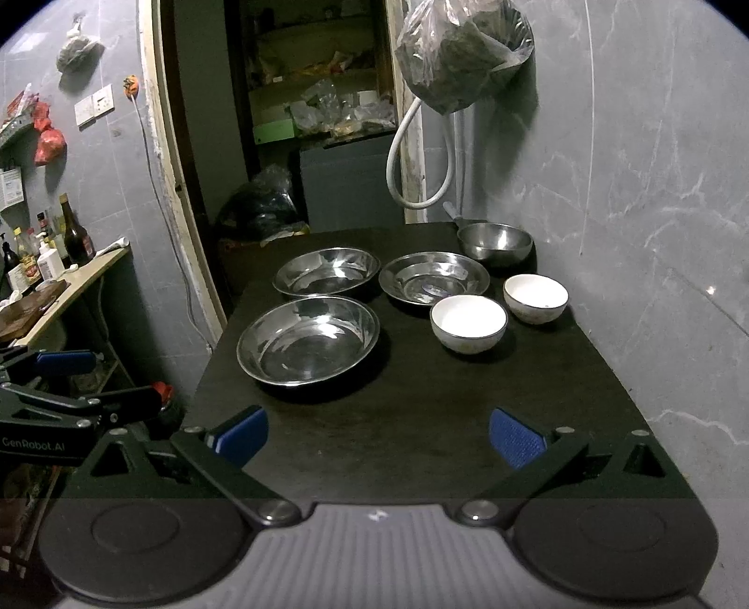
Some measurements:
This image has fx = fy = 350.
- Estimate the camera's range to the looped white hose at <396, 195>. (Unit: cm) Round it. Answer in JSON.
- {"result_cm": 83}
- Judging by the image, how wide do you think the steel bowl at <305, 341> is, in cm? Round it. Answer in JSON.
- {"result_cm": 16}
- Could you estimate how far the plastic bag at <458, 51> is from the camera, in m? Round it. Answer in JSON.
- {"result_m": 0.38}
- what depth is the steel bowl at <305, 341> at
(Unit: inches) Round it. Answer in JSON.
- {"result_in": 16}
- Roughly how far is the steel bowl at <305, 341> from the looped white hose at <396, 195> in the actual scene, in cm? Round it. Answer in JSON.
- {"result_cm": 56}
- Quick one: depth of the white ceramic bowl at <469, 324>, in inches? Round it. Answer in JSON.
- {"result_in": 15}
